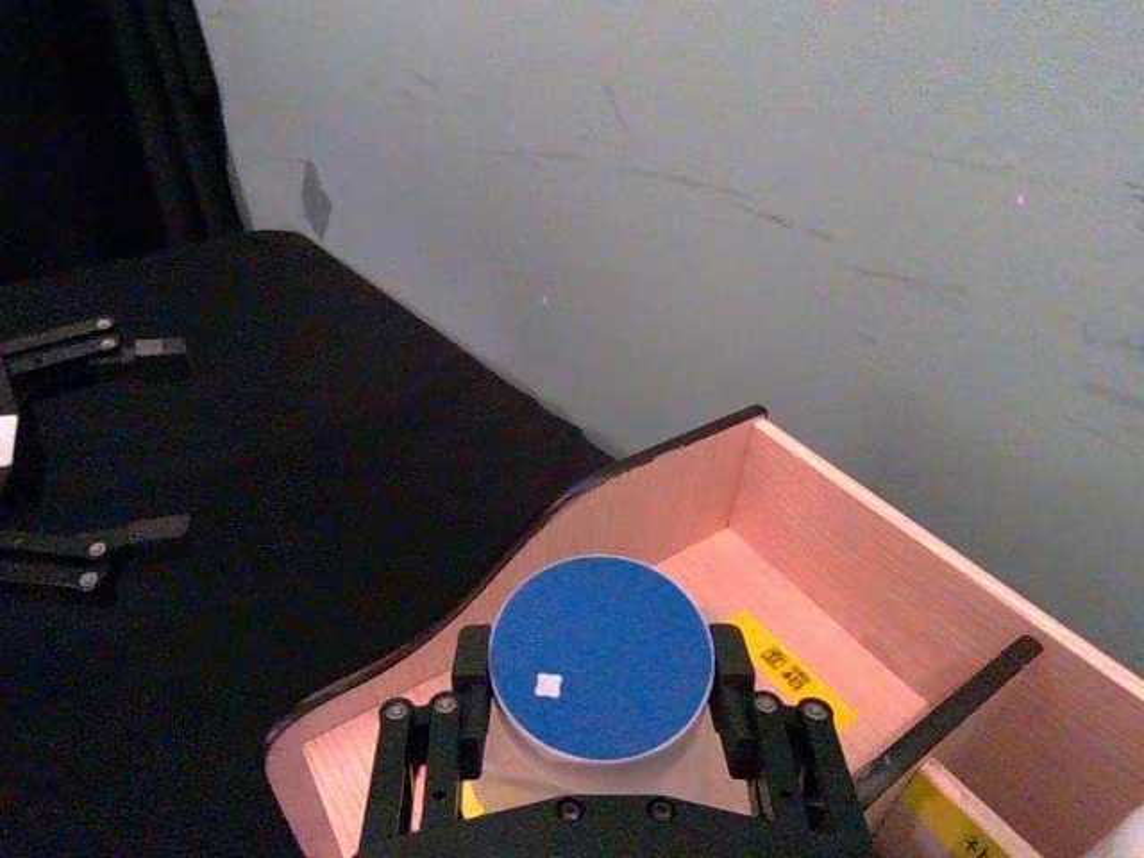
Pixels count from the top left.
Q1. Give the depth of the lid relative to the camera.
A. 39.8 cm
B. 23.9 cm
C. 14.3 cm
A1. C. 14.3 cm

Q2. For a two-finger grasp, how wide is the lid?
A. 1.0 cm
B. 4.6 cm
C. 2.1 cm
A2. B. 4.6 cm

